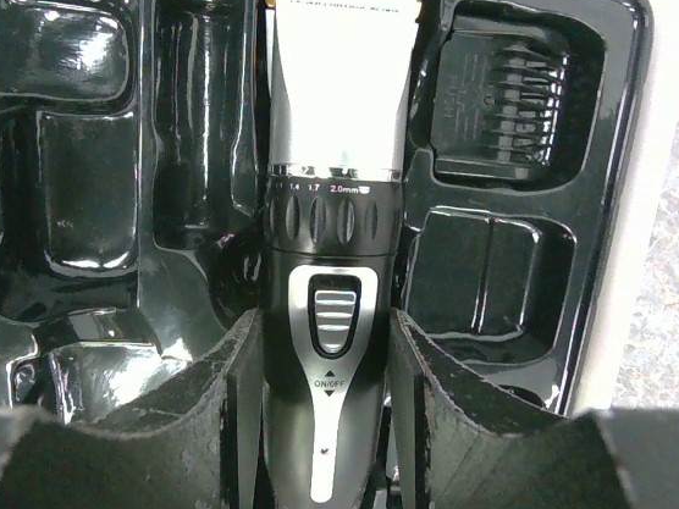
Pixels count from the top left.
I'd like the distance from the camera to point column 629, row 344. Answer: I'd say 9.4in.
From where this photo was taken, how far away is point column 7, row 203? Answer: About 5.8in.
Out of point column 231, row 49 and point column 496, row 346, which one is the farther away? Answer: Point column 496, row 346 is farther.
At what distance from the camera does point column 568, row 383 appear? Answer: Point column 568, row 383 sits about 6.7in away.
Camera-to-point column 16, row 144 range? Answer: Looks like 6.0in.
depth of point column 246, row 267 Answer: Around 6.0in.
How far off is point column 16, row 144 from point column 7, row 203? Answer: Around 0.8in.
